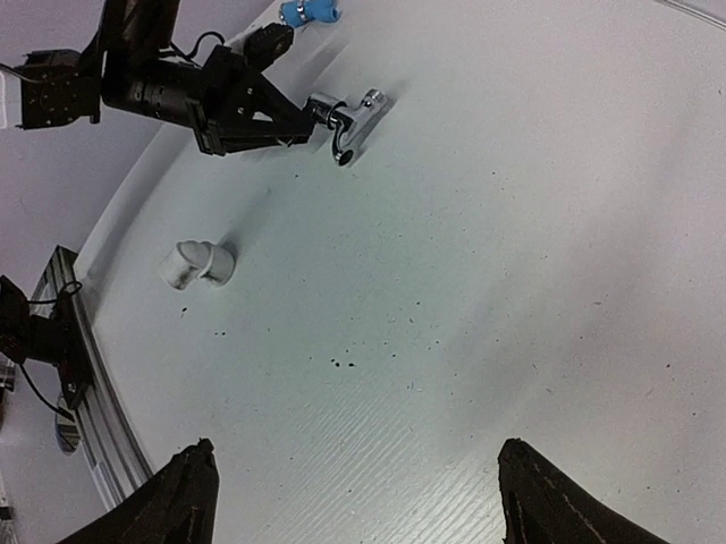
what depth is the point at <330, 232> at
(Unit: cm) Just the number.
32.4

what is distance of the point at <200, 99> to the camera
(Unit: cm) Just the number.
27.0

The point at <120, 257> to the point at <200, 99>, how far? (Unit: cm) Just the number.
30.7

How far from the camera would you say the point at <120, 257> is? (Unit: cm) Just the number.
47.2

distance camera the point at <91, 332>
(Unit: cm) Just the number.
45.4

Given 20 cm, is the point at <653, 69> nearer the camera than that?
nope

